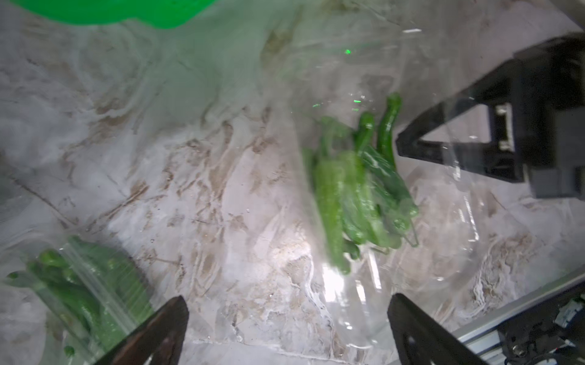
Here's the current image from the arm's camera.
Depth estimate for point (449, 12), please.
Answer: approximately 19.3 centimeters
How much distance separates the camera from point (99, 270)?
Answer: approximately 19.3 centimeters
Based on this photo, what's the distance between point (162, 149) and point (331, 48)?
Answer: approximately 18.2 centimeters
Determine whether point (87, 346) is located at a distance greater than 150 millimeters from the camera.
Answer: yes
